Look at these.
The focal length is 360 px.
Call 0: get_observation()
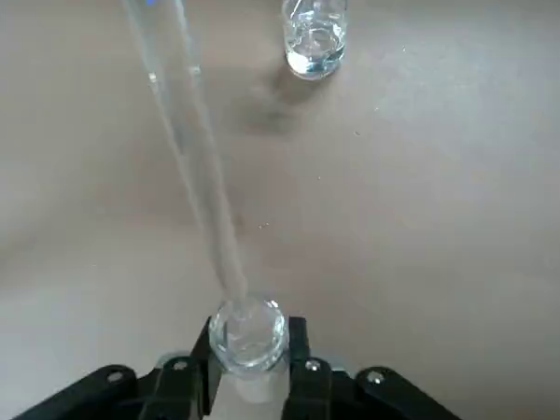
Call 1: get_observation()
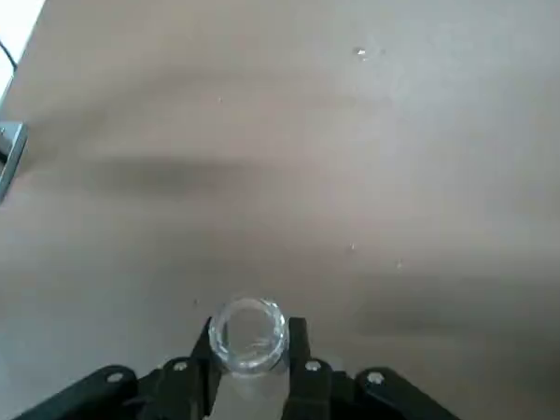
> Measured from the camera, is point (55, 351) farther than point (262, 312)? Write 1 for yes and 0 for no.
1
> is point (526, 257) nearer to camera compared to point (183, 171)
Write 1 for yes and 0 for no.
1
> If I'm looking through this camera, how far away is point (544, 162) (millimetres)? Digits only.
294
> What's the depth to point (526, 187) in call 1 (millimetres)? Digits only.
287
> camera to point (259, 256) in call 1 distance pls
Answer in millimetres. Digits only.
280
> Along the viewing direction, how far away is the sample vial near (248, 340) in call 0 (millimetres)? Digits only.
121
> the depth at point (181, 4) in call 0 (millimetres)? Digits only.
397
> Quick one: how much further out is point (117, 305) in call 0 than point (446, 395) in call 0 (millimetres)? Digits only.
44
